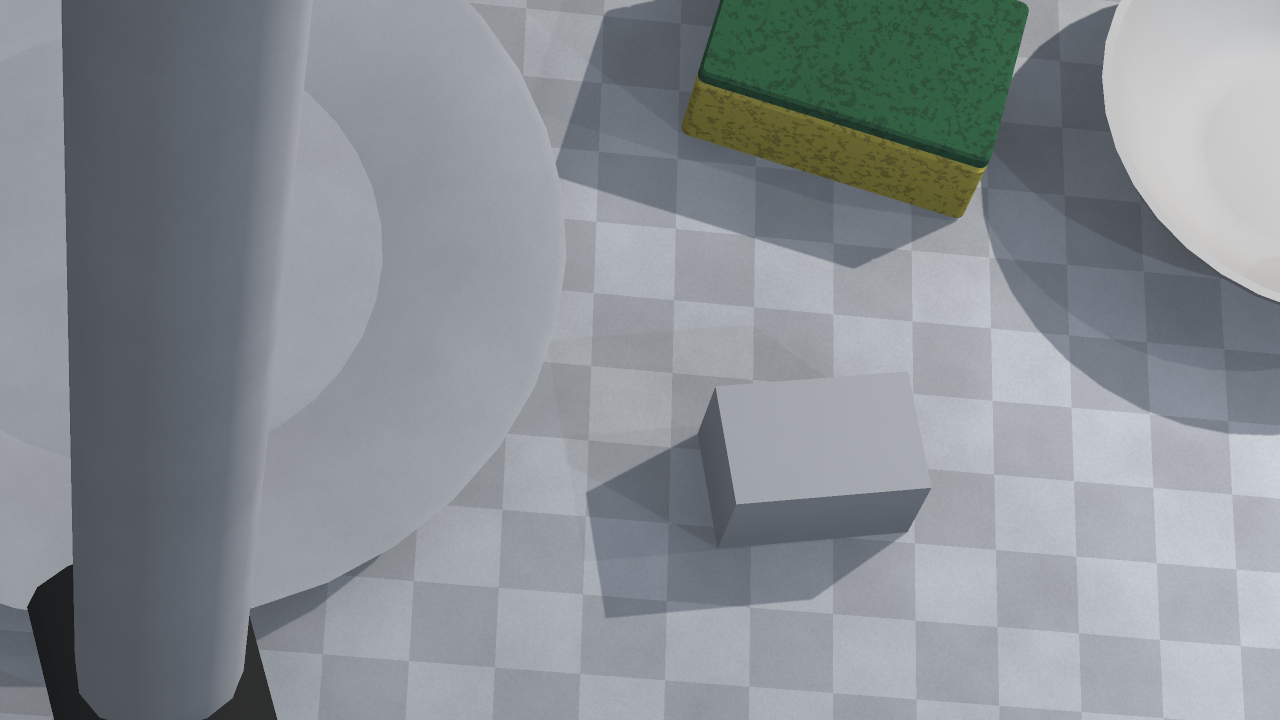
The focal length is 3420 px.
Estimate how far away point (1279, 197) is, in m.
1.08
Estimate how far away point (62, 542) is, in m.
0.96
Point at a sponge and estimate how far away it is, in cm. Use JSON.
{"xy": [863, 90], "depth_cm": 103.6}
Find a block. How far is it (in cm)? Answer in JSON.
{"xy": [813, 459], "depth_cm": 98.6}
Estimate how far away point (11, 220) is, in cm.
101.5
